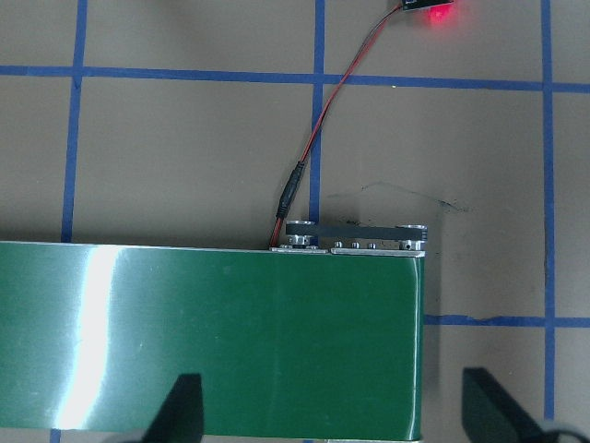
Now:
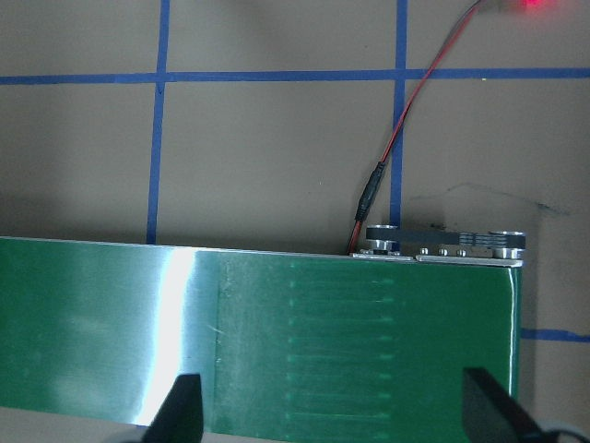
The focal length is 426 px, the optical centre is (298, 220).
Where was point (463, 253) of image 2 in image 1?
[373, 246]
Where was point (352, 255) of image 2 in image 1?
[271, 249]
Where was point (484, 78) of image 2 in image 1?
[394, 86]
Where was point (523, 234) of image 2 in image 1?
[425, 227]
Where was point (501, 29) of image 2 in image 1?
[408, 42]
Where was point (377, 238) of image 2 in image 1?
[296, 233]
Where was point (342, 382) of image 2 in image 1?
[263, 373]
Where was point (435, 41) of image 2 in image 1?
[350, 49]
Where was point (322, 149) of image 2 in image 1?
[244, 149]
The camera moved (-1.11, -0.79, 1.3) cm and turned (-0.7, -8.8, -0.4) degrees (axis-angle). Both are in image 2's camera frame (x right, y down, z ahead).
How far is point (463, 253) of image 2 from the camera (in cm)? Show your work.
Same point in image 1: (373, 246)
Lens distortion: small
Corrected for the turn = (373, 246) rotated by (0.7, 8.8, 0.4) degrees = (443, 242)
Disparity in x = 443 - 463 = -20 px
Pixels from centre = 443 - 298 = 145 px
Depth = (focal length * move right - pixels from centre * move ahead) / disparity = (426 * (-1.11) - 145 * 1.3) / (-20) = (-472.86 - 188.5) / (-20) = -661.36 / (-20) = 33.1 cm
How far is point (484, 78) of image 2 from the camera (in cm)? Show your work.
Same point in image 1: (394, 86)
Lens distortion: small
Corrected for the turn = (394, 86) rotated by (0.7, 8.8, 0.4) degrees = (467, 74)
Disparity in x = 467 - 484 = -17 px
Pixels from centre = 467 - 298 = 169 px
Depth = (focal length * move right - pixels from centre * move ahead) / disparity = (426 * (-1.11) - 169 * 1.3) / (-17) = (-472.86 - 219.7) / (-17) = -692.56 / (-17) = 40.7 cm
